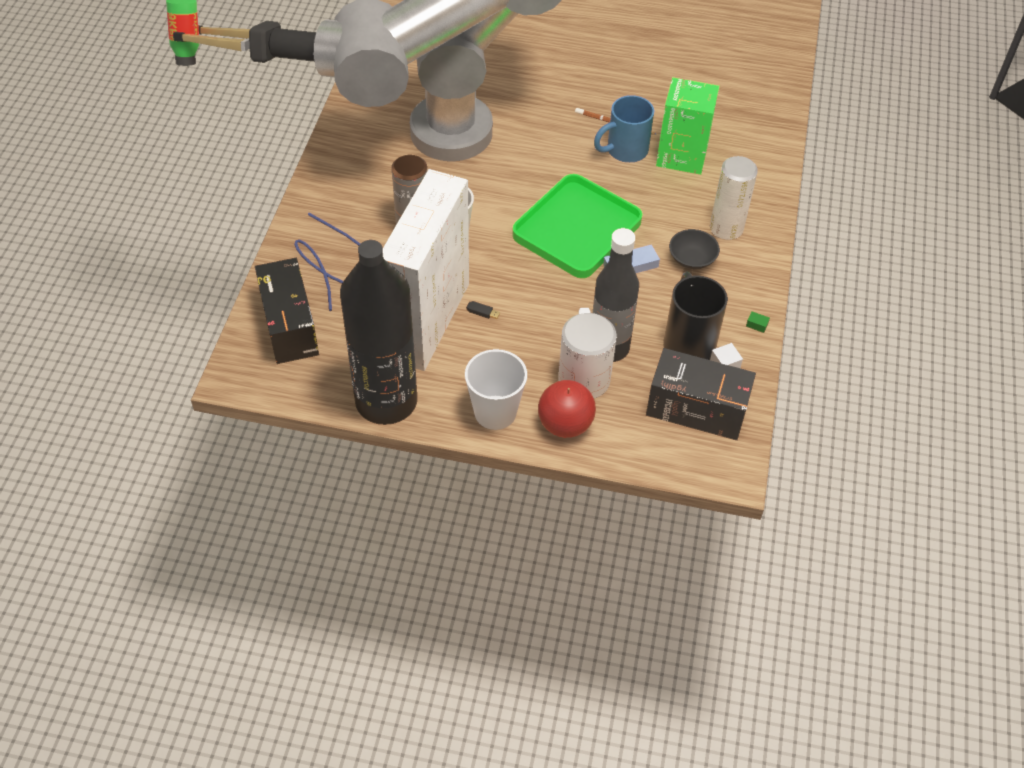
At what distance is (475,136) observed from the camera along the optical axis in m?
2.046

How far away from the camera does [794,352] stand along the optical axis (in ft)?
9.004

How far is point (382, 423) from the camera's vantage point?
1748 millimetres

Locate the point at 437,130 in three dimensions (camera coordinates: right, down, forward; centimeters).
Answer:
(-12.1, -41.0, 204.7)

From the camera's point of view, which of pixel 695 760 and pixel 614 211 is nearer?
pixel 614 211

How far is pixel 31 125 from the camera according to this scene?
312.3 centimetres

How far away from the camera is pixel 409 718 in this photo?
88.21 inches

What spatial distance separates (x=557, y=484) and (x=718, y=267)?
74.5cm

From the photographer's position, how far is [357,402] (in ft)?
5.716

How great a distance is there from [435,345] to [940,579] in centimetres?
118.9

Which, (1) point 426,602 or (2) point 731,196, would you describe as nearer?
(2) point 731,196

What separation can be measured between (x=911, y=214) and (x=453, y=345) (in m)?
1.591

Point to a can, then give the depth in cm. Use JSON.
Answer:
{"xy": [733, 197], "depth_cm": 189.0}

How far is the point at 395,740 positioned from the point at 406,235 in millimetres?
990

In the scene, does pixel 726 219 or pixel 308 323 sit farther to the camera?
pixel 726 219

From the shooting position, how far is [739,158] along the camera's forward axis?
1885 millimetres

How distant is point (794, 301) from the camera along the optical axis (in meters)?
2.830

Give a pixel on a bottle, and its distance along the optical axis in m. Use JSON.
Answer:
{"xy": [618, 291], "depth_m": 1.704}

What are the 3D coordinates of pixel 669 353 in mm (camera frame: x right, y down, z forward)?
(217, -42, 1740)
